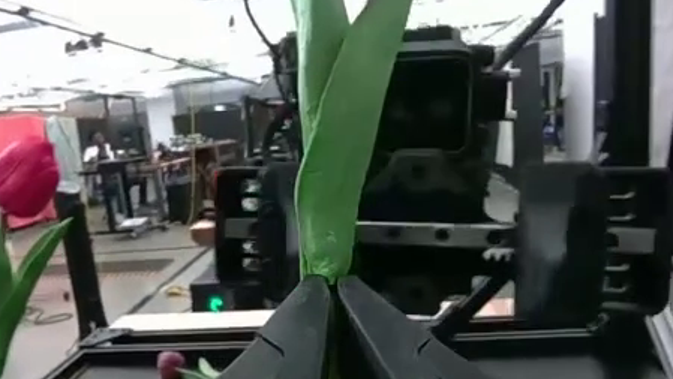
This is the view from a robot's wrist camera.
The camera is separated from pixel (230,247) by 20 cm.
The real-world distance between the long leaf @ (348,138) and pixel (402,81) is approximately 10 cm.
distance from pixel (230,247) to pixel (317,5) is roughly 11 cm
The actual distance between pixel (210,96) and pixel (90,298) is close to 335 cm.
